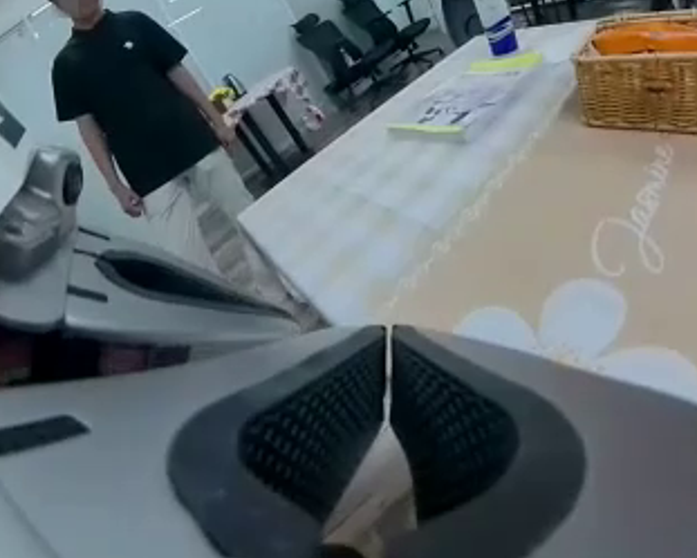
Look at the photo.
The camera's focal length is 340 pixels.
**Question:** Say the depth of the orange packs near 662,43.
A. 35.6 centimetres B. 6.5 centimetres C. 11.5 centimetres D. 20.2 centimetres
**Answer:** D.

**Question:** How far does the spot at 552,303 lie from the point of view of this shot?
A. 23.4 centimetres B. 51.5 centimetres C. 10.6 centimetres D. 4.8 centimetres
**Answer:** A.

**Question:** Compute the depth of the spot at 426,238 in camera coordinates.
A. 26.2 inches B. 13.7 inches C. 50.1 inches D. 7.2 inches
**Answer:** B.

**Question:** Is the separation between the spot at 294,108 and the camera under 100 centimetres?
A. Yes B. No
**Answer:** B.

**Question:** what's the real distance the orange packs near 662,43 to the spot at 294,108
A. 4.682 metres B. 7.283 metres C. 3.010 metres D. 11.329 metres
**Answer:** C.

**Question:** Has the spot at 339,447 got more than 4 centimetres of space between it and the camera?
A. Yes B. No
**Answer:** A.

